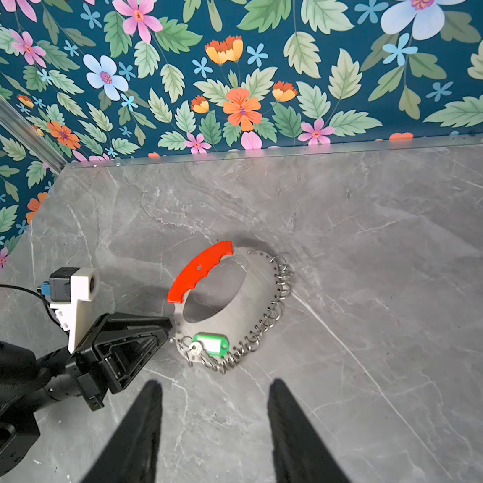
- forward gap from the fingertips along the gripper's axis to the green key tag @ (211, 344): 218mm.
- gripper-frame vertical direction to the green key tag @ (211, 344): Down.
